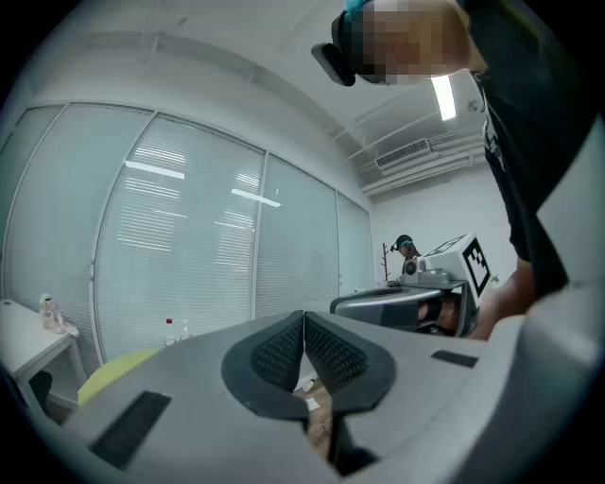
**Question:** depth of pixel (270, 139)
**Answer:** about 130.2 cm

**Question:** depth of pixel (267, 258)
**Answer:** about 115.8 cm

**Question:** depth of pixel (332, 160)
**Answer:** about 196.4 cm

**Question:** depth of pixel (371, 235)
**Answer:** about 247.9 cm

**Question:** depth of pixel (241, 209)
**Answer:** about 106.7 cm

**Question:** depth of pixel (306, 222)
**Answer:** about 148.5 cm

